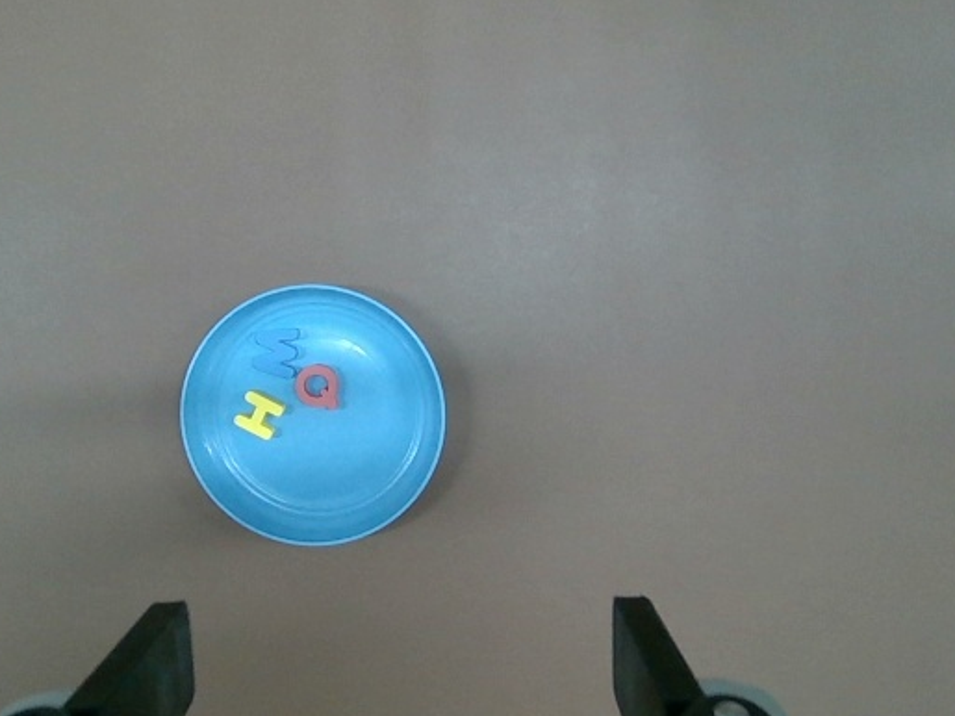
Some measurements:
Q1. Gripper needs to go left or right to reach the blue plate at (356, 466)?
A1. The blue plate at (356, 466)? left.

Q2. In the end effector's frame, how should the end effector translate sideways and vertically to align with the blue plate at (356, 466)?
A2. Go 0.06 metres left and 0.08 metres down.

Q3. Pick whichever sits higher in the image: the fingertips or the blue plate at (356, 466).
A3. The blue plate at (356, 466) is higher in the image.

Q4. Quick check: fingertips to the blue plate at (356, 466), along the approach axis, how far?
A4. About 0.38 metres.

